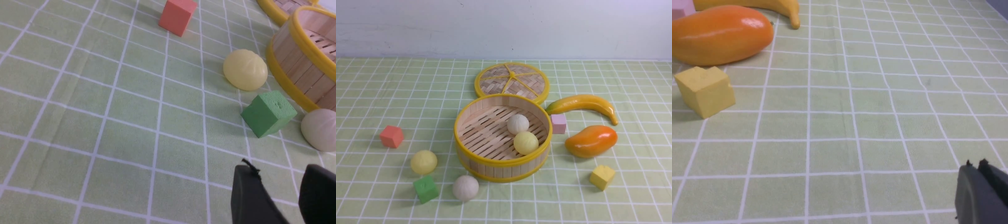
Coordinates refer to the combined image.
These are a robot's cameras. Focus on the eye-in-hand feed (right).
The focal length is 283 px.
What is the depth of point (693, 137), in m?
0.260
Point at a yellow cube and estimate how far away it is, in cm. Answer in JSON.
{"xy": [704, 90], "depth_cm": 26.1}
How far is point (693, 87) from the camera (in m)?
0.258
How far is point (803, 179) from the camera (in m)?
0.243
